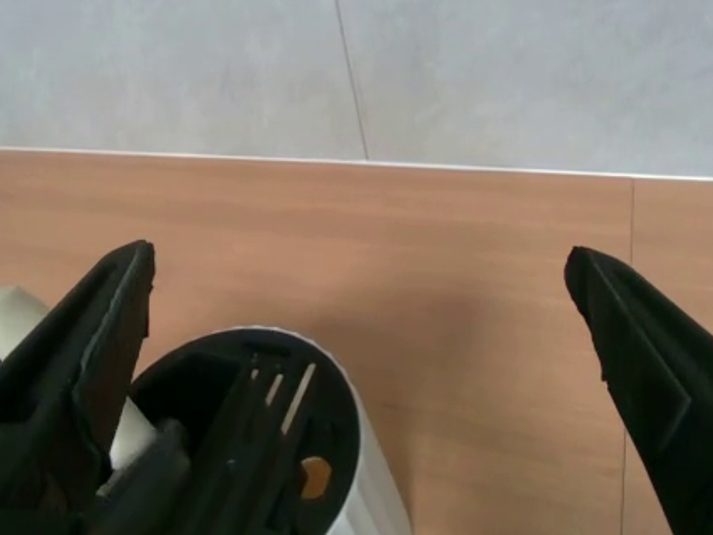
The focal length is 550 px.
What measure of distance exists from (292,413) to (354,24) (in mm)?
459

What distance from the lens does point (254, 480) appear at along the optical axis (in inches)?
10.18

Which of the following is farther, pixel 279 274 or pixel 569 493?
pixel 279 274

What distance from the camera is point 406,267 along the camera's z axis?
618 millimetres

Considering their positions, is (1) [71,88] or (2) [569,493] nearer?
(2) [569,493]

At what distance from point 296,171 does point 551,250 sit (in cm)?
35.6

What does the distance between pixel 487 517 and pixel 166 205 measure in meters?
0.590

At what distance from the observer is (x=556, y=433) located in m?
0.461

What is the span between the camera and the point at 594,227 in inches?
23.04

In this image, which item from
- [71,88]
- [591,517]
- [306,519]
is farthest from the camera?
[71,88]

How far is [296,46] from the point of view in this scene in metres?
0.631

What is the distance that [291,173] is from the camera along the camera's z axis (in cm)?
76.0

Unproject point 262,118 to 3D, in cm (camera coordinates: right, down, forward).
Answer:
(-12.7, -19.9, 72.8)

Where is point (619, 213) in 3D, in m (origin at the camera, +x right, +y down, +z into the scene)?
(0.276, -0.056, 0.592)

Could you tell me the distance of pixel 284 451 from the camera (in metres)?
0.267

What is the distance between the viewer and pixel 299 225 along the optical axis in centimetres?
69.4

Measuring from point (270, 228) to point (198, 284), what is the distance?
116 mm

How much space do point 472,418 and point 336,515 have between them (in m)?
0.264

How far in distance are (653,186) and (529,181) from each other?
0.127 meters

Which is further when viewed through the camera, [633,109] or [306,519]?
[633,109]

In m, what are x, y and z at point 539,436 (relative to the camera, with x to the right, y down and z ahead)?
(0.151, 0.141, 0.461)

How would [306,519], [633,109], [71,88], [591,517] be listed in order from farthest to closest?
[71,88]
[633,109]
[591,517]
[306,519]

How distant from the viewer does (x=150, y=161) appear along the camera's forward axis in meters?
0.852
